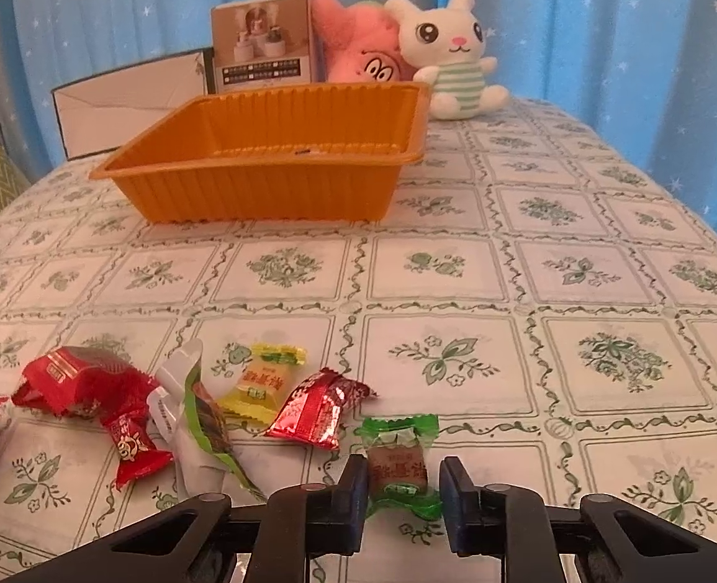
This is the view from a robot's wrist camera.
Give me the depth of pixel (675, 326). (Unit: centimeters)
23.7 centimeters
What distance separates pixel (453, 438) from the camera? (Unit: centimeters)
19.0 centimeters
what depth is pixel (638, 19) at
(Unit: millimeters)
607 millimeters
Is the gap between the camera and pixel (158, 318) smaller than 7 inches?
nope
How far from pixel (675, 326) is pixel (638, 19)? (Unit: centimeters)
69.7 centimeters
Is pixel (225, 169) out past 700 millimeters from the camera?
nope
